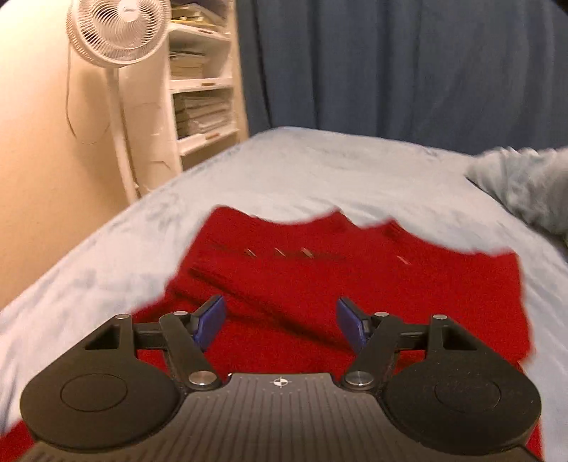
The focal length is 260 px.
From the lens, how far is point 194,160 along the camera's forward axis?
1040 mm

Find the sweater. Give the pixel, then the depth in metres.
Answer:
[355, 284], 0.305 metres

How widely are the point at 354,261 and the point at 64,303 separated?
0.433m

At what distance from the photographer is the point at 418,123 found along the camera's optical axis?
98.9 cm

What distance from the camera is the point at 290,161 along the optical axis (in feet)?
2.719

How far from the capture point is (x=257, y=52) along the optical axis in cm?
102.6

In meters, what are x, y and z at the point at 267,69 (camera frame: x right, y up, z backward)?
(-0.064, 0.791, -1.052)

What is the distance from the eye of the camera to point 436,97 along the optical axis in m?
0.882

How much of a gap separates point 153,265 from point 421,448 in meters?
0.411

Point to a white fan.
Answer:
[114, 36]

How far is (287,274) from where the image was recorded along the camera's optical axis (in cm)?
31.9

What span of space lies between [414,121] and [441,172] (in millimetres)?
384

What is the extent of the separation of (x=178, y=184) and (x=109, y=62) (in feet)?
1.356

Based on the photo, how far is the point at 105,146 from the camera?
0.806 m

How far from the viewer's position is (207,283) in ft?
0.999

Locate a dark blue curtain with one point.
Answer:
(391, 64)

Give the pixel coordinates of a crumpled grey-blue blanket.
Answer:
(525, 185)

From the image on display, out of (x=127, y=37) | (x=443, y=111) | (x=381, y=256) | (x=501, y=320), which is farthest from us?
(x=443, y=111)

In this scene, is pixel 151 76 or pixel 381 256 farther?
pixel 151 76

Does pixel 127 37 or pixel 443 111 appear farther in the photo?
pixel 443 111

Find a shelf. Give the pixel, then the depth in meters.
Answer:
(202, 86), 0.943 meters

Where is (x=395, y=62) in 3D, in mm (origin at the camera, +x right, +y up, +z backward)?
(488, 763, -877)
